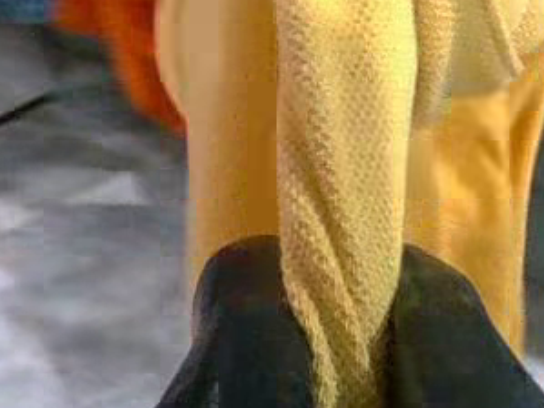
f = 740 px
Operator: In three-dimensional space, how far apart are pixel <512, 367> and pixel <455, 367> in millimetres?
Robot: approx 6 millimetres
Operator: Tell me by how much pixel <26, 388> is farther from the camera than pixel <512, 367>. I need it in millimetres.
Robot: Depth difference is 857 millimetres.
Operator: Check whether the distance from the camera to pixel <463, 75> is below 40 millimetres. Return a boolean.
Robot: False
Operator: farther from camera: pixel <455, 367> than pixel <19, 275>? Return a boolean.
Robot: False
